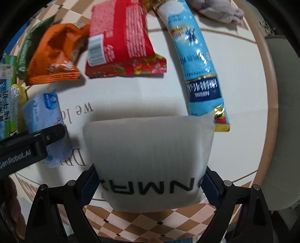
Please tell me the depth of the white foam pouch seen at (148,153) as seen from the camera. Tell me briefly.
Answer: 2.7 inches from the camera.
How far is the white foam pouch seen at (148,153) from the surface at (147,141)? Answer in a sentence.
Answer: I'd say 0.3 inches.
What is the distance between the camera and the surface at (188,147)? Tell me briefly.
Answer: 2.7 inches.
